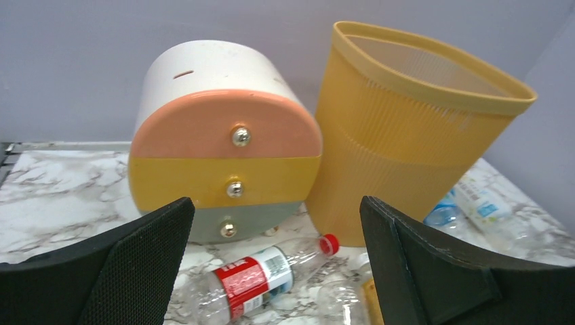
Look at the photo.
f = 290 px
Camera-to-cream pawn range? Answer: I can't find the cream pawn in this picture.
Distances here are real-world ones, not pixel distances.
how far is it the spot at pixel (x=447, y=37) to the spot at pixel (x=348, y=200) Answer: Looks like 47.4 centimeters.
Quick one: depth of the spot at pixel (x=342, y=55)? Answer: Maybe 37.8 centimeters.
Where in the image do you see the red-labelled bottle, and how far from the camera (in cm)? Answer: (x=261, y=277), 35.4 centimeters
